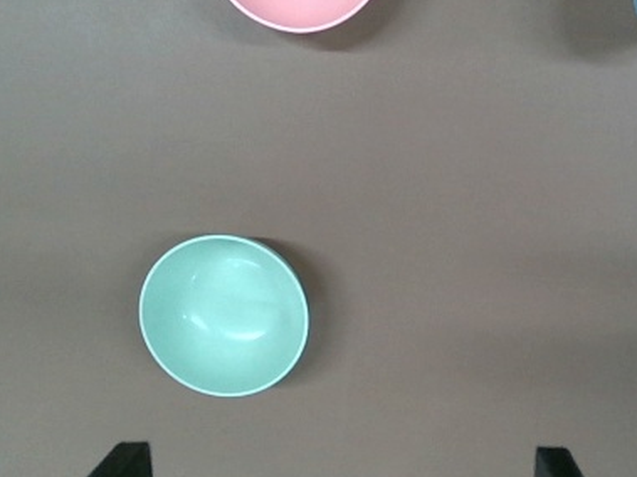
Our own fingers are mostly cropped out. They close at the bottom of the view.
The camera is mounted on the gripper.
Prompt: 90 cm forward along the gripper axis — would that still leave it short of the green bowl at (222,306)?
Response: No.

Prompt: What is the lateral distance, with direction, from the gripper tips to the green bowl? Give it in centimetres.
Response: 13.2 cm left.

